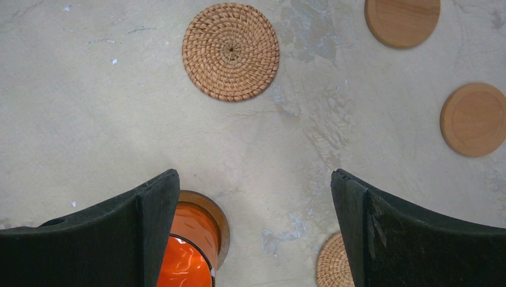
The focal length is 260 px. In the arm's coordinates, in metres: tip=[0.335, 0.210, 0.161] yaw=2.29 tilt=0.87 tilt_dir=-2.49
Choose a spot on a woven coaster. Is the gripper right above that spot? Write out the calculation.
Woven coaster: pixel (231, 46)
Where the gripper would land: (246, 157)
Gap right in the image ≈ -0.017 m
Gap up in the image ≈ 0.123 m
Image right, in the arm's axes = (cos(yaw), sin(yaw)) = (cos(2.29), sin(2.29)) = (-0.659, 0.752)
Image up, in the arm's axes = (-sin(yaw), cos(yaw)) = (-0.752, -0.659)
Move = gap right × image right + gap up × image up = -0.017 × (-0.659, 0.752) + 0.123 × (-0.752, -0.659) = (-0.081, -0.094) m
Target = tip + move = (0.335, 0.210) + (-0.081, -0.094) = (0.254, 0.116) m
Distance to move = √((-0.081)² + (-0.094)²) = 0.124 m
Lined up (within 0.02 m)? 0.124 ≥ 0.02, so no
